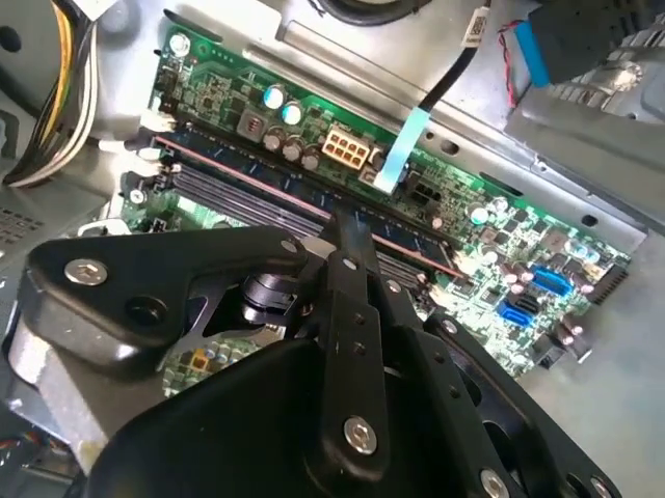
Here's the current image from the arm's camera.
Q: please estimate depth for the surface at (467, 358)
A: About 105 millimetres.
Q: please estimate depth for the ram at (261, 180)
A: About 165 millimetres.
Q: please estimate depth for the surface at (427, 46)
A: About 179 millimetres.
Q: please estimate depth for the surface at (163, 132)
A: About 167 millimetres.
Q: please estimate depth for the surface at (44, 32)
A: About 174 millimetres.
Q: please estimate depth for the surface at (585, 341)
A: About 216 millimetres.
